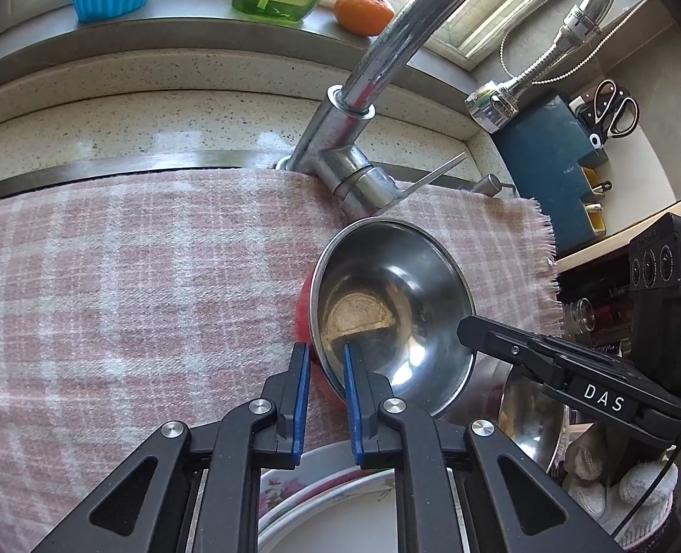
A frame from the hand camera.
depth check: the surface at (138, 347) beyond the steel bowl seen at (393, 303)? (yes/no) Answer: No
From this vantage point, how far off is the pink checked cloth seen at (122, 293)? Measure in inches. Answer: It's 5.2 in away.
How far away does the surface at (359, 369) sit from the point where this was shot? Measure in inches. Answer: 3.9 in, roughly.
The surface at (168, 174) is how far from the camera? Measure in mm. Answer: 170 mm or so.
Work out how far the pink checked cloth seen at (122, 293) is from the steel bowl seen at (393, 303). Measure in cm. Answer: My estimate is 16.9 cm.
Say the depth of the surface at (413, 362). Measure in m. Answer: Somewhere near 0.177 m.
